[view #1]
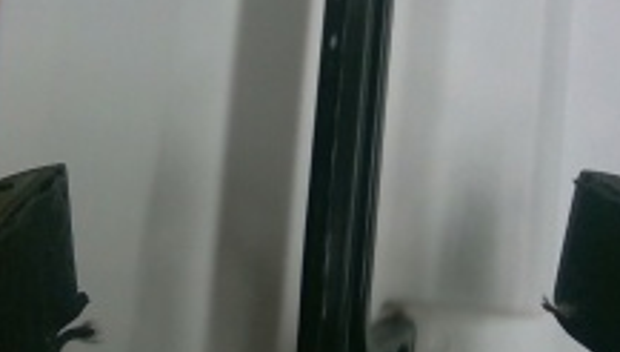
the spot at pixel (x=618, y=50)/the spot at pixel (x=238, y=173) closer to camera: The spot at pixel (x=238, y=173).
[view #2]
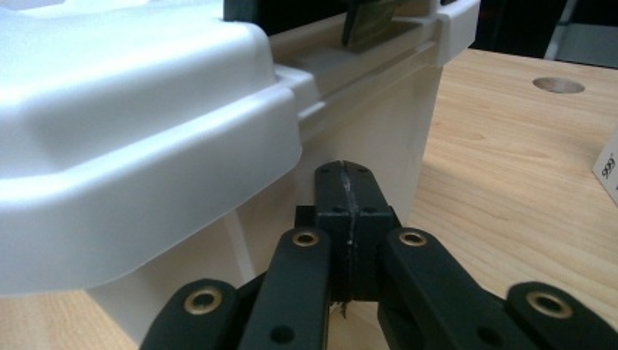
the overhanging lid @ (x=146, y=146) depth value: 5.2cm.
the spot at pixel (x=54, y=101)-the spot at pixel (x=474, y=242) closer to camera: The spot at pixel (x=54, y=101).
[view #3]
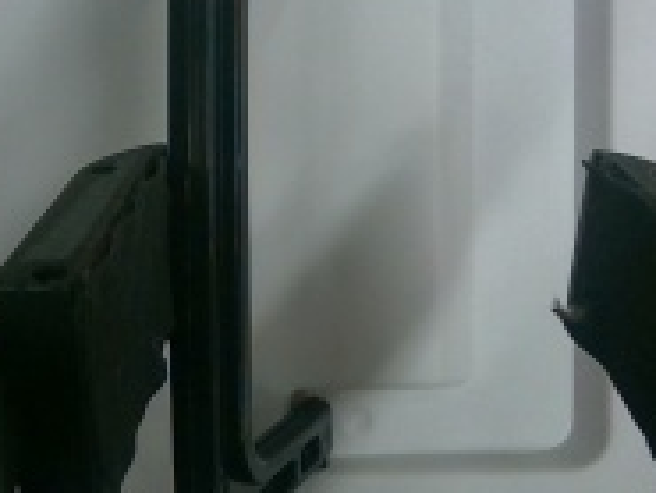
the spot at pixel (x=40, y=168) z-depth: 14.4cm.
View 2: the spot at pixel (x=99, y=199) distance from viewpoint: 4.8cm.
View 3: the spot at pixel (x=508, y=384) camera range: 15.5cm.
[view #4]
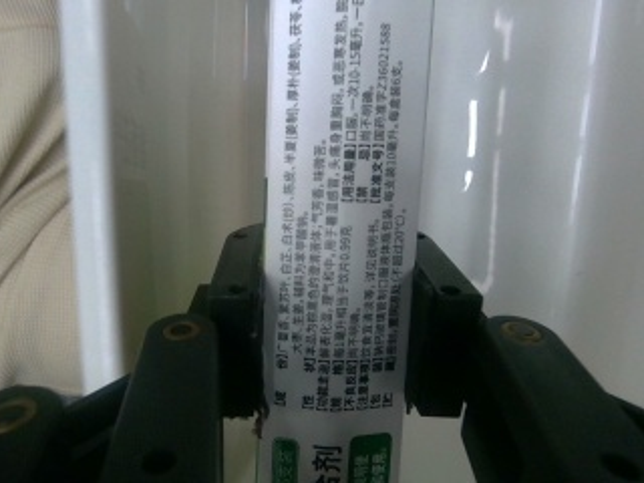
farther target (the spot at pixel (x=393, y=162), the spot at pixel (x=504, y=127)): The spot at pixel (x=504, y=127).
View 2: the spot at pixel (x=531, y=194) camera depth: 22.5cm.
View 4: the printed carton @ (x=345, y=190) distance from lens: 8.2cm.
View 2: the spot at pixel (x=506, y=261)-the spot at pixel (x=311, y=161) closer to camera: The spot at pixel (x=311, y=161).
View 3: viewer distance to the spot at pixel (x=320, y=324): 15.2cm.
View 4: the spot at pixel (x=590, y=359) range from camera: 22.5cm.
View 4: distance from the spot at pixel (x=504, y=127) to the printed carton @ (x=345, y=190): 14.9cm.
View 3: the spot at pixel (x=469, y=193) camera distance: 15.1cm.
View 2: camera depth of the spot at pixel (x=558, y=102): 33.2cm.
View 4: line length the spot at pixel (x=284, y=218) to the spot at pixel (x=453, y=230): 14.5cm.
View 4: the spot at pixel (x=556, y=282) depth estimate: 21.7cm.
